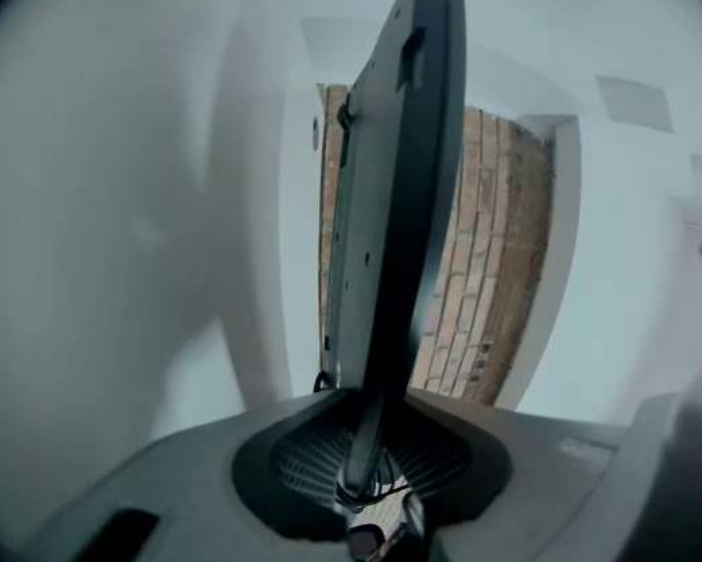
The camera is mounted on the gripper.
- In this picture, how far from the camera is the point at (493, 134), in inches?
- 19.7 inches
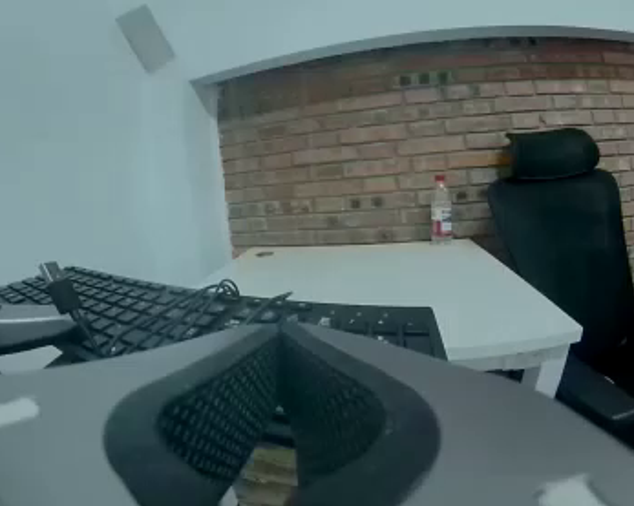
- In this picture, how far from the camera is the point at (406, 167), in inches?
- 31.6 inches
